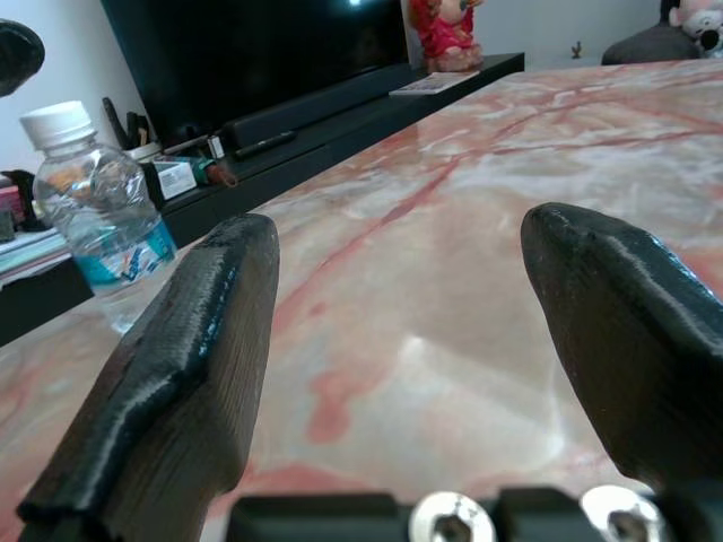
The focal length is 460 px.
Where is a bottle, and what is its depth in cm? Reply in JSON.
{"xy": [96, 211], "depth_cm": 24.1}
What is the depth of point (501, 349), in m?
0.22
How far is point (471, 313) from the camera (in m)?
0.25
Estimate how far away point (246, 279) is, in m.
0.07
